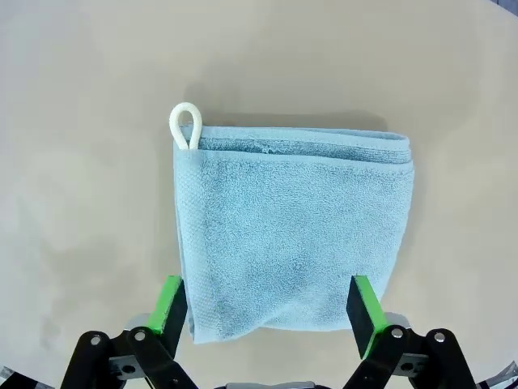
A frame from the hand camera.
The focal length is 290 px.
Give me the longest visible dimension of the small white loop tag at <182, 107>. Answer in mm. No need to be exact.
The longest visible dimension of the small white loop tag at <182, 107> is 31 millimetres.
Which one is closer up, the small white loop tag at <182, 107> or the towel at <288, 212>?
Of the small white loop tag at <182, 107> and the towel at <288, 212>, the shallower in depth is the small white loop tag.
